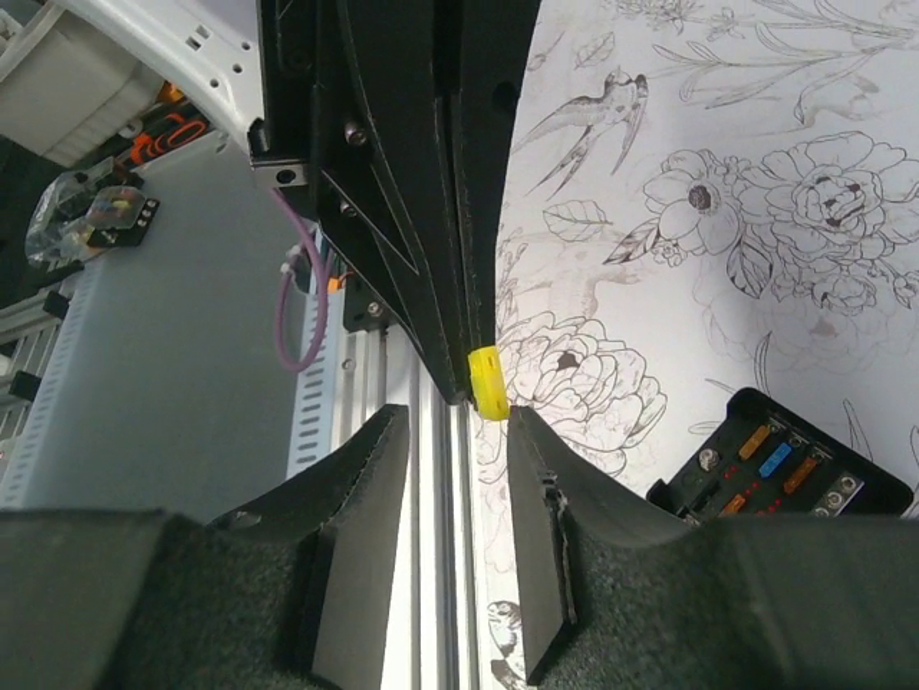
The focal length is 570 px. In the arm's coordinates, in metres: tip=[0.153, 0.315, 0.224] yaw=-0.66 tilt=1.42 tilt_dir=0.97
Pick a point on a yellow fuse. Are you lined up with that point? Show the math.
Yellow fuse: pixel (486, 374)
Where the gripper would land if lowered vertically: (602, 559)
Gap right in the image ≈ 0.013 m (measured in the arm's xy plane; from this camera angle, the point appears left of the landing spot)
Gap up in the image ≈ 0.010 m
Image right, in the arm's axes = (cos(yaw), sin(yaw)) = (cos(-0.66), sin(-0.66)) = (0.790, -0.613)
Image up, in the arm's axes = (-sin(yaw), cos(yaw)) = (0.613, 0.790)
Move = gap right × image right + gap up × image up = 0.013 × (0.790, -0.613) + 0.010 × (0.613, 0.790) = (0.016, 0.000) m
Goal = tip + move = (0.153, 0.315) + (0.016, 0.000) = (0.169, 0.315) m
Distance to move = √(0.016² + 0.000²) = 0.016 m
Lined up (within 0.02 m)? 0.016 < 0.02, so yes
